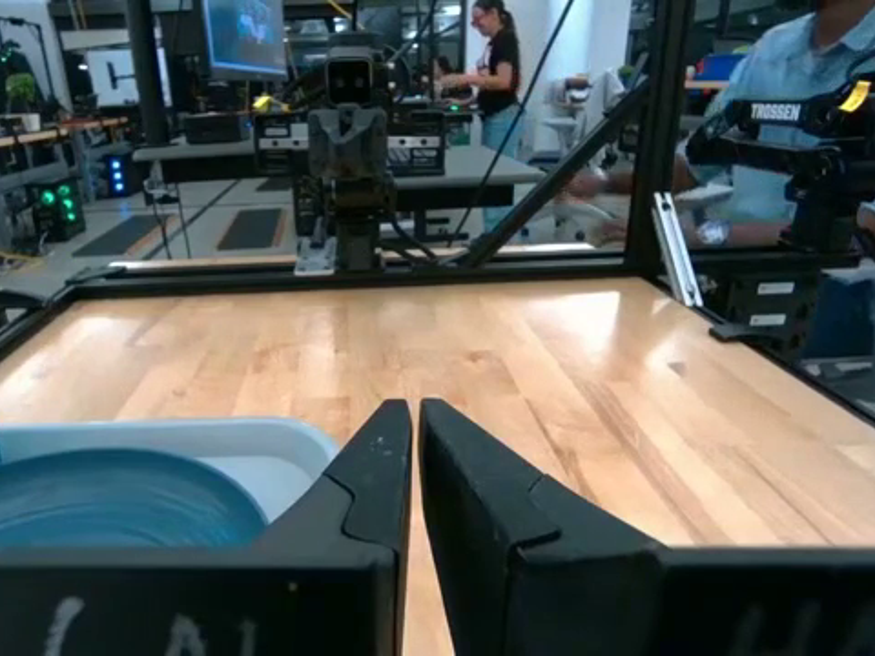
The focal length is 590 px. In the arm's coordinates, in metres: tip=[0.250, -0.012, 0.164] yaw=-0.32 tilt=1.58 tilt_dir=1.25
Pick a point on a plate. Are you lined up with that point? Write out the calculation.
Plate: pixel (44, 520)
Where the gripper would land if it went straight down: below the image
Offset right in the image: about -0.205 m
Offset up in the image: about 0.193 m
Image right, in the arm's axes = (cos(yaw), sin(yaw)) = (cos(-0.32), sin(-0.32)) = (0.949, -0.315)
Image up, in the arm's axes = (-sin(yaw), cos(yaw)) = (0.315, 0.949)
Move = offset right * image right + offset up * image up = -0.205 * (0.949, -0.315) + 0.193 * (0.315, 0.949) = (-0.134, 0.248) m
New position = tip + move = (0.250, -0.012) + (-0.134, 0.248) = (0.116, 0.236) m
Distance to move = sqrt((-0.134)^2 + 0.248^2) = 0.282 m
Lined up (within 0.02 m)? 0.282 >= 0.02, so no
